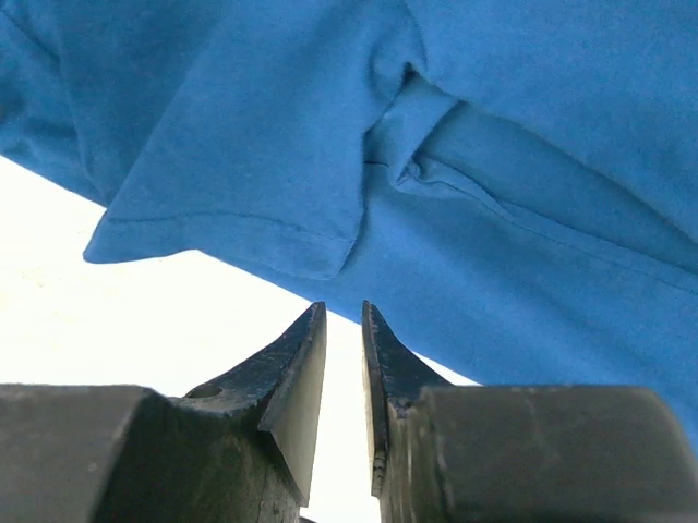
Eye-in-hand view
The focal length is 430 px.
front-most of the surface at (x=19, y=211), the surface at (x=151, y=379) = The surface at (x=19, y=211).
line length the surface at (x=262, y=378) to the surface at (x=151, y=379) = 26.1 cm.
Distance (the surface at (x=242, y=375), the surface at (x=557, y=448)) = 6.6 cm.
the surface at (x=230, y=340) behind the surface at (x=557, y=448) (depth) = 24.1 cm.
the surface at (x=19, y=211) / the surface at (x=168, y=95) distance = 13.8 cm.
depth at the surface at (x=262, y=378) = 8.3 cm.
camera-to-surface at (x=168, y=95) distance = 20.2 cm.
